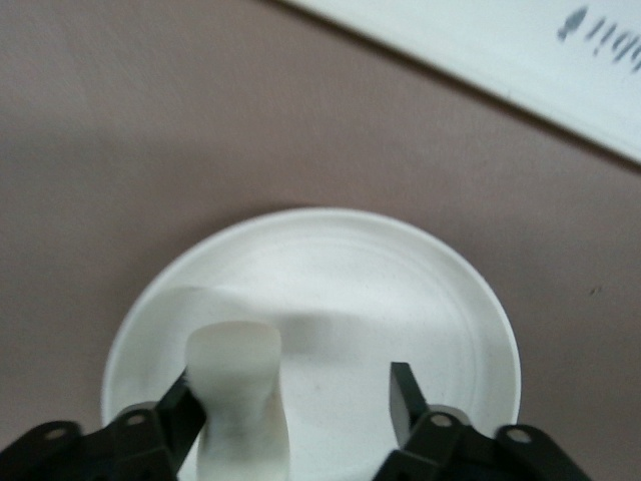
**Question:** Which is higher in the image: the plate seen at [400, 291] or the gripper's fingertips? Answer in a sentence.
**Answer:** In the image, the plate seen at [400, 291] appears higher than the gripper's fingertips.

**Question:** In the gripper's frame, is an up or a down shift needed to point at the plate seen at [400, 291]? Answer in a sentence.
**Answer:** To aim directly at the plate seen at [400, 291], the end effector must shift, in its own frame, up.

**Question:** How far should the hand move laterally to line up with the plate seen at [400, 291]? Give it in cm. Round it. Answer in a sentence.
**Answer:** The off-center distance of the plate from the gripper centerline is 5 cm to the right.

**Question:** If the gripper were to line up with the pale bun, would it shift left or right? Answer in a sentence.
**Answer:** The pale bun is positioned to the gripper's left.

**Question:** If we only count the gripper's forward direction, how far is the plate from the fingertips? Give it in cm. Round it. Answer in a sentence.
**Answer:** The gripper's remaining advance to be level with the plate is 3 cm.

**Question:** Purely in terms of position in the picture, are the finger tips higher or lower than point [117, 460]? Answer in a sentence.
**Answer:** In the picture, the finger tips appear higher than point [117, 460].

